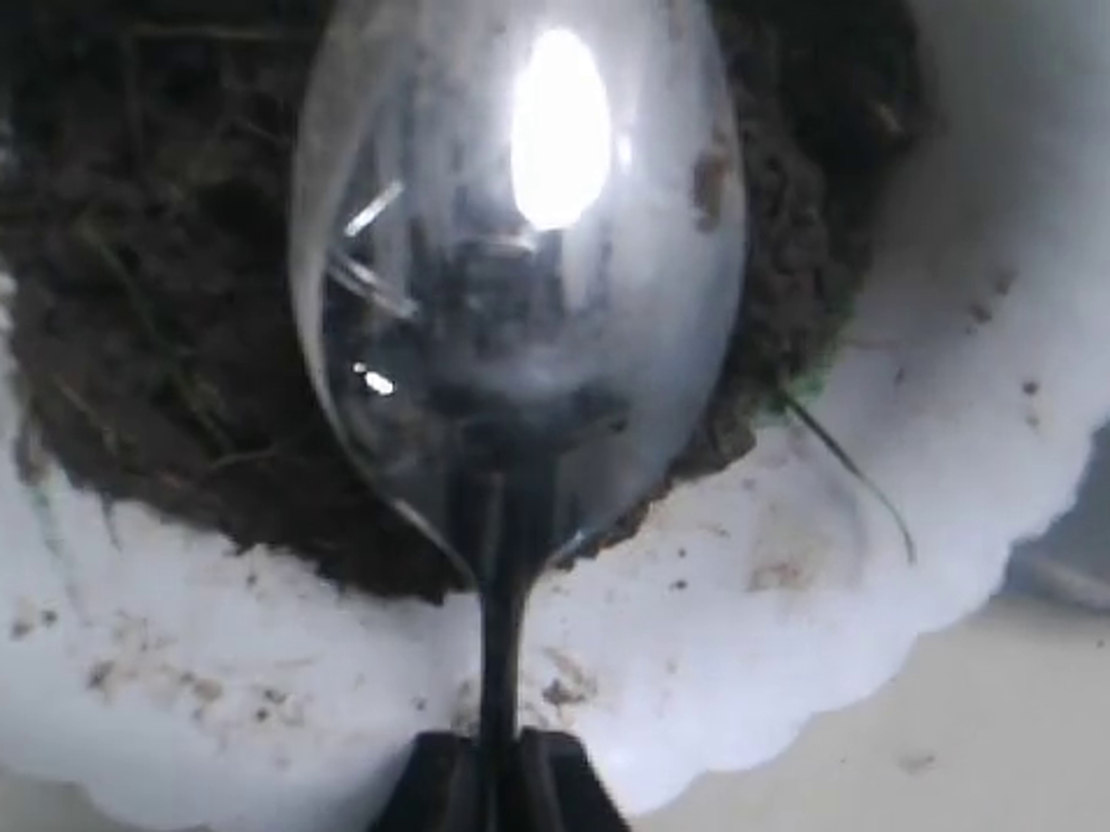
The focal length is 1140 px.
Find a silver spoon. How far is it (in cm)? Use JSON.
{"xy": [519, 233], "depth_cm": 10.0}
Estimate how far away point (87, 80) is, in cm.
10.9
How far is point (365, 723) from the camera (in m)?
0.123
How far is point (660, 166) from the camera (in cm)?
10.2
